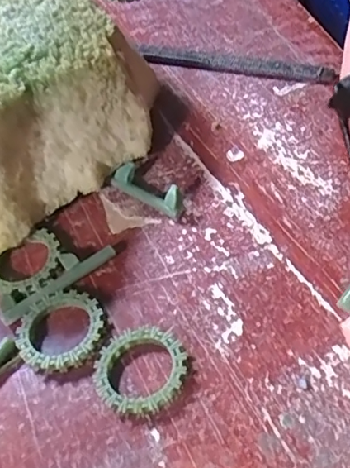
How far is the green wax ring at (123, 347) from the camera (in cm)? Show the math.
Endpoints: (95, 371), (188, 371)
True span ≈ 2.7 cm
Apparent span = 188 - 95 = 93 px
Focal length ≈ 520 px
Distance = focal length * true span / apparent span = 520 * 2.7 / 93 = 15.1 cm
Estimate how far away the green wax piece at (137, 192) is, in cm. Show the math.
Endpoints: (115, 170), (182, 207)
True span ≈ 2.8 cm
Apparent span = sqrt((182 - 115)^2 + (207 - 170)^2) = 77 px
Distance = focal length * true span / apparent span = 520 * 2.8 / 77 = 18.9 cm
